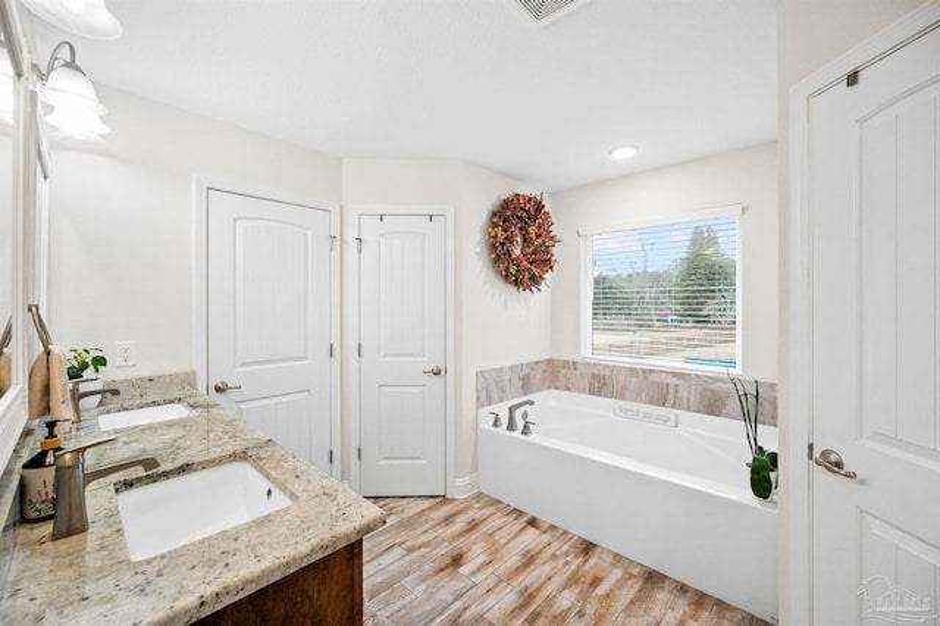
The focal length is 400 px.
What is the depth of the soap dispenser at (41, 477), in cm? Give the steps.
Opposite edges: (46, 421), (33, 522)
Real size ≈ 21.1 cm
Size in the image = √((46 - 33)² + (522 - 421)²) = 102 px
Depth = focal length × real size / size in the image = 400 × 21.1 / 102 = 82.7 cm
